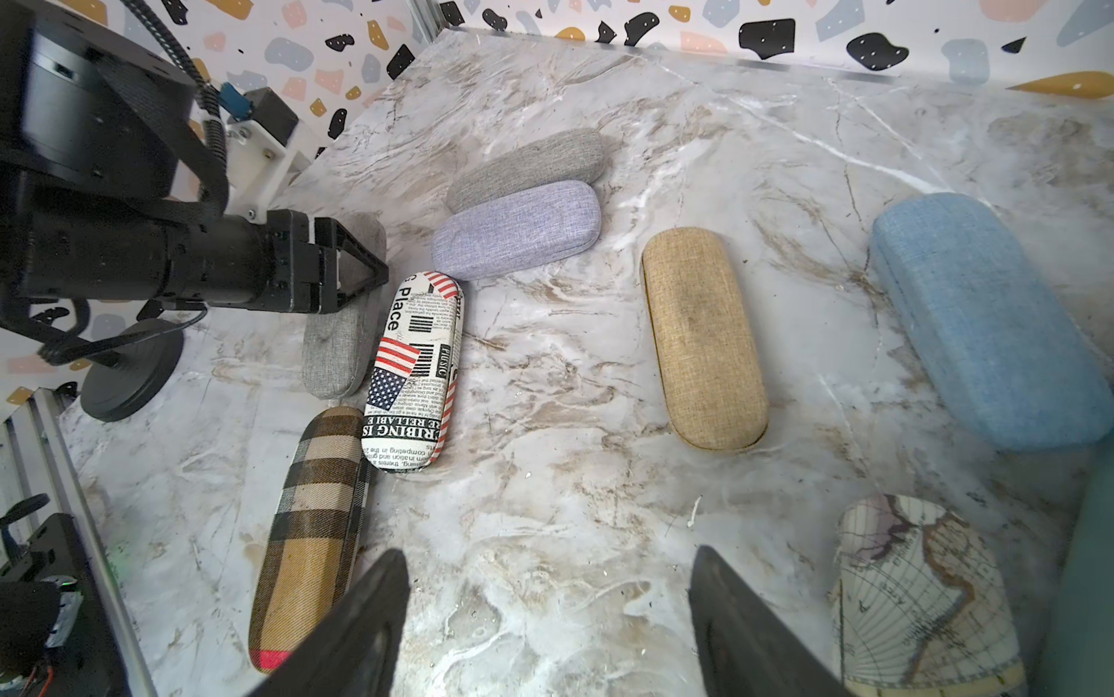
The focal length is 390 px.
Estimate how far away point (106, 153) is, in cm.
17.8
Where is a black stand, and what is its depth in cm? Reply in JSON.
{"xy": [133, 367], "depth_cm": 42.4}
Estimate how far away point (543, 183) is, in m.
0.360
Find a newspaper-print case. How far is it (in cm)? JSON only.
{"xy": [415, 374], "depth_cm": 30.5}
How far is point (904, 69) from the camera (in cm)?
36.7
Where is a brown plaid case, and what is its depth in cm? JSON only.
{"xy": [313, 525], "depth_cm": 26.0}
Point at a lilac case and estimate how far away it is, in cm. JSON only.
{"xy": [519, 230], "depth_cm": 34.1}
